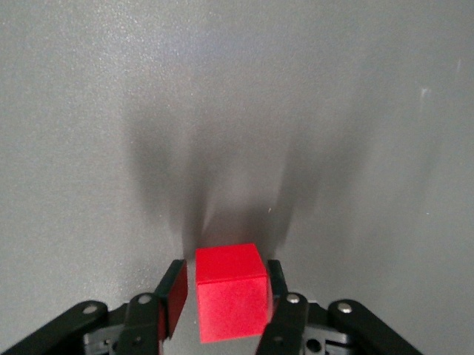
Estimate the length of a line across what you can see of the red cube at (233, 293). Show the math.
Physical size ≈ 4.7 cm
Edges: (229, 246), (238, 338)
Size in pixels = sqrt((238 - 229)^2 + (338 - 246)^2) = 92 px
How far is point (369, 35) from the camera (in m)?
0.15
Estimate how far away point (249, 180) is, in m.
0.16
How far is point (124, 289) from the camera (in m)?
0.17
